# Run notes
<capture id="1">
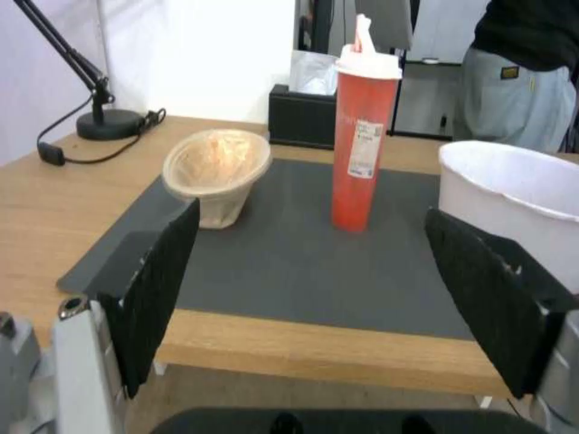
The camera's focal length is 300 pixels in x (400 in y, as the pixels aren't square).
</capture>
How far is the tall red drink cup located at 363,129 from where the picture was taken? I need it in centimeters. approximately 38.0 centimeters
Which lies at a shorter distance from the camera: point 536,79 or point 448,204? point 448,204
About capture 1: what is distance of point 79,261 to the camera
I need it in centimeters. approximately 35.3 centimeters
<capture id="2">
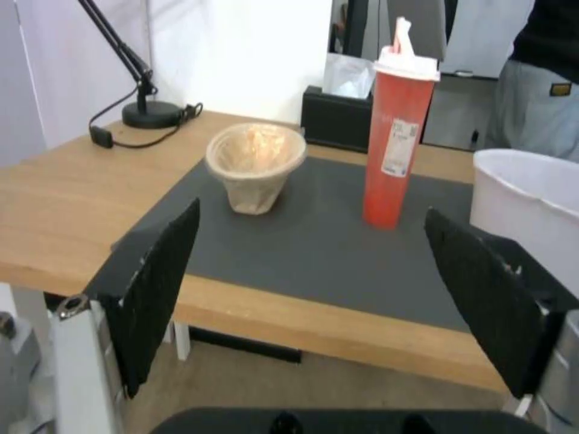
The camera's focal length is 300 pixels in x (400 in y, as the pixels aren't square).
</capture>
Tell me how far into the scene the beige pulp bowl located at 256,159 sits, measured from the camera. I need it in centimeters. approximately 53.7 centimeters
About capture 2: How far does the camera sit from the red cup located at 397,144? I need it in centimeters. approximately 39.7 centimeters
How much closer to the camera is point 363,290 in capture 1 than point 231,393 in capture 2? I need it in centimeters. 80.0 centimeters
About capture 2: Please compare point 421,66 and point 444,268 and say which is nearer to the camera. point 444,268
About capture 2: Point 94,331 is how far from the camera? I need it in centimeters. approximately 6.9 centimeters
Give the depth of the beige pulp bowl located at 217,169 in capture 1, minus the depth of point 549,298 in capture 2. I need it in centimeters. 43.0 centimeters
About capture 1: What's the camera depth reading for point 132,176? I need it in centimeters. approximately 54.1 centimeters
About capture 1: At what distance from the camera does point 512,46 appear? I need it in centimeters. approximately 100.9 centimeters
